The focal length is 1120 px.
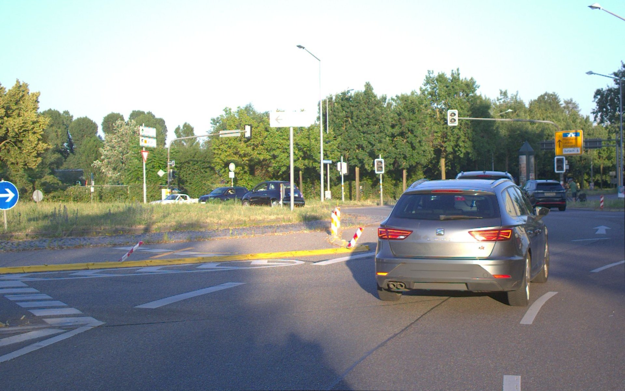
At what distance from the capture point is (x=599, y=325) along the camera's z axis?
37.1ft

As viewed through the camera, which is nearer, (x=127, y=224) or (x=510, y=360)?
(x=510, y=360)

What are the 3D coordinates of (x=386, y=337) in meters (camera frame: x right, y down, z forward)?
(0.71, 1.36, 10.43)

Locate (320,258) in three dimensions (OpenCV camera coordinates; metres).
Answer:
(0.16, 1.11, 18.60)

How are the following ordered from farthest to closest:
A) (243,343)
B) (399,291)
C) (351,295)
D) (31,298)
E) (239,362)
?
1. (351,295)
2. (31,298)
3. (399,291)
4. (243,343)
5. (239,362)

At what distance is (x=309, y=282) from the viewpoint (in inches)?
586

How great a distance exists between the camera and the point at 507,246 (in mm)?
11594

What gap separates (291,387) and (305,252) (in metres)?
11.4

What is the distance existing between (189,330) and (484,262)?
10.5 feet

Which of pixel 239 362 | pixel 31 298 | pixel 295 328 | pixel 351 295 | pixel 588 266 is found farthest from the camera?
pixel 588 266

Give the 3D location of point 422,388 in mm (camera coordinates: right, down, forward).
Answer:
(800, 1397, 7961)

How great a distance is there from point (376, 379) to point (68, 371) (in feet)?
7.62

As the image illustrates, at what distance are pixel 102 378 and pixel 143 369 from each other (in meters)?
0.47

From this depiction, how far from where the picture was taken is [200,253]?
1971 centimetres

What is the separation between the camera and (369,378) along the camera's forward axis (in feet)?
27.5

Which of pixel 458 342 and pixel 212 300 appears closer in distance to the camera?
pixel 458 342

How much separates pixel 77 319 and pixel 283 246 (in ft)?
33.6

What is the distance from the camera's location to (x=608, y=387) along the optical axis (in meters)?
8.05

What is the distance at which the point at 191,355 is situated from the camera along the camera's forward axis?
9178mm

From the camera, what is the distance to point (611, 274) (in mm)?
16520

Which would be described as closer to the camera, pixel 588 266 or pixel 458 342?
pixel 458 342

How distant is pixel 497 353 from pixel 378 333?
1.45 meters

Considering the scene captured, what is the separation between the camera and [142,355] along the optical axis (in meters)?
9.29
